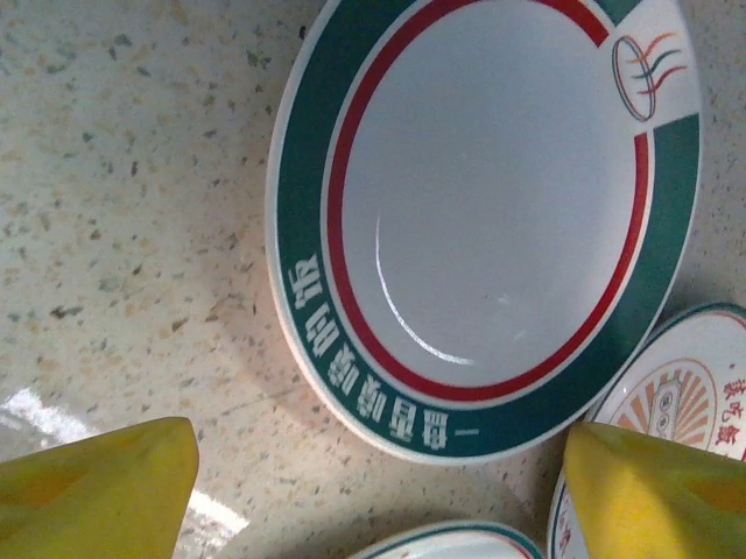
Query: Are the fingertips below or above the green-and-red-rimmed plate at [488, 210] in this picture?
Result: Below.
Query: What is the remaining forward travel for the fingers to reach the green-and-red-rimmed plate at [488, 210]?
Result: Around 8.8 cm.
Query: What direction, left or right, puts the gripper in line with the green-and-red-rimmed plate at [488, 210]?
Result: Right.
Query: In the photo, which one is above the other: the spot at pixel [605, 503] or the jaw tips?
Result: The jaw tips.
